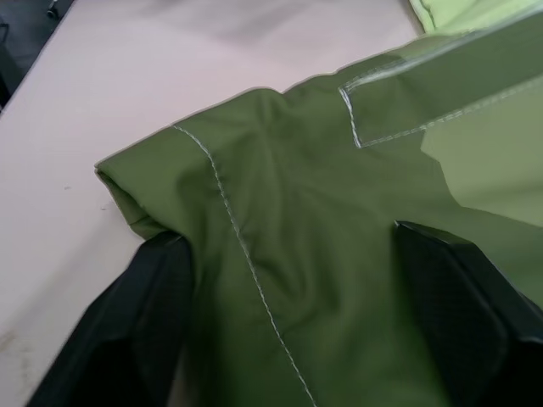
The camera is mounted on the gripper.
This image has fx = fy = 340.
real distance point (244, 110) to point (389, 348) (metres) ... 0.080
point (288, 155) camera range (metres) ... 0.107
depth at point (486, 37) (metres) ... 0.121
